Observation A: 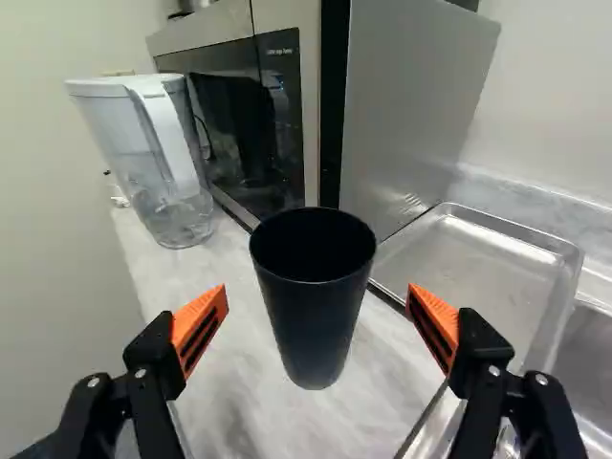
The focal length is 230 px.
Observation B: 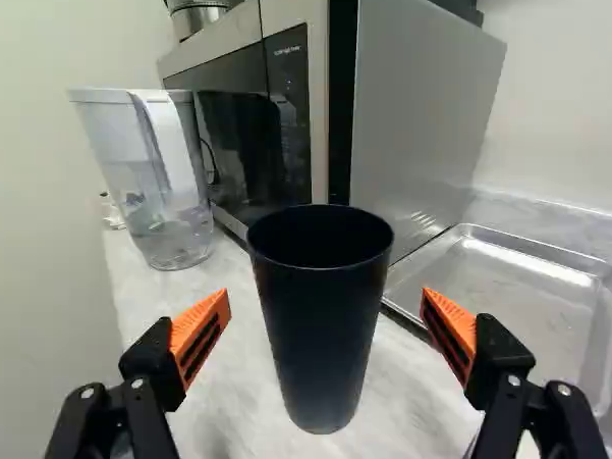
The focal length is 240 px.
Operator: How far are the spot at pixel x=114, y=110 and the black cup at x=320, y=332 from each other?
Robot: 33 cm
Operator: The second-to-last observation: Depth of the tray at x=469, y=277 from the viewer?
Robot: 34 cm
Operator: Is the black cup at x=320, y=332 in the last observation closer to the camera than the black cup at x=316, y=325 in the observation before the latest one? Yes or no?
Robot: Yes
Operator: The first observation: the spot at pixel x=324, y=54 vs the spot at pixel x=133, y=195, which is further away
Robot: The spot at pixel x=133, y=195
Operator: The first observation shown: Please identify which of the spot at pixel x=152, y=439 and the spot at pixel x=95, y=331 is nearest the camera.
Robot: The spot at pixel x=152, y=439
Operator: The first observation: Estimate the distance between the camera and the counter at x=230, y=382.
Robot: 24 cm
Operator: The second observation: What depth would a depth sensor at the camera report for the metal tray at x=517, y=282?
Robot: 33 cm
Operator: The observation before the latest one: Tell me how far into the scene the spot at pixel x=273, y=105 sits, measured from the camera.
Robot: 22 cm
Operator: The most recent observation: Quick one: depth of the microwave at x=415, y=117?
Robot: 26 cm
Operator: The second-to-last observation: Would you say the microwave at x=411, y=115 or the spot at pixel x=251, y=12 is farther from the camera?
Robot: The microwave at x=411, y=115
